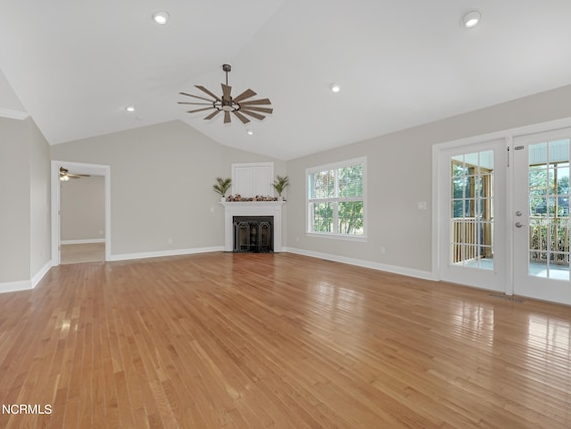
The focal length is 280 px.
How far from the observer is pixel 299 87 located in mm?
4288

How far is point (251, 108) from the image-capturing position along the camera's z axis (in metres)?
3.87

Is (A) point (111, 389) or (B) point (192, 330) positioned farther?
(B) point (192, 330)

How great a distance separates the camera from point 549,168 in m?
3.29

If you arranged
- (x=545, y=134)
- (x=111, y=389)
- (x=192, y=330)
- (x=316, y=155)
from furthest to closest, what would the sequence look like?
(x=316, y=155)
(x=545, y=134)
(x=192, y=330)
(x=111, y=389)

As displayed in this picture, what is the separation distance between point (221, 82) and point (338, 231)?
3.69 metres

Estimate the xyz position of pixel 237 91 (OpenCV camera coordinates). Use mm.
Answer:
(-831, -2109, 4825)

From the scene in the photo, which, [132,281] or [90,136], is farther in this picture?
[90,136]

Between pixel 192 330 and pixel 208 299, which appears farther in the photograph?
pixel 208 299

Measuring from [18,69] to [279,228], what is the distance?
5.61 m

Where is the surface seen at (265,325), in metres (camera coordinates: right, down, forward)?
(-0.19, 1.03, 2.60)

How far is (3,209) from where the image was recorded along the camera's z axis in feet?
12.0

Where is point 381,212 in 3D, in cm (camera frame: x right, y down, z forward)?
(173, -3, 506)

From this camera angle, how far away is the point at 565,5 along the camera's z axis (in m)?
2.33

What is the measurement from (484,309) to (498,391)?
64.8 inches

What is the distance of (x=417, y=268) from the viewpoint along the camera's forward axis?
446 cm

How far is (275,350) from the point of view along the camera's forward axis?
2.12 m

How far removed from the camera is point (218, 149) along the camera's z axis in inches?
293

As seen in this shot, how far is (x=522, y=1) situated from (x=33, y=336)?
4.98 meters

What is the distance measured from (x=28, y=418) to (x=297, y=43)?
3952mm

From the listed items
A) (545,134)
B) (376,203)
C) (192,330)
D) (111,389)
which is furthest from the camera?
(376,203)

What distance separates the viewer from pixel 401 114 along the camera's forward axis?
426 centimetres

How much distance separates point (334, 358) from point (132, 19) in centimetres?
328
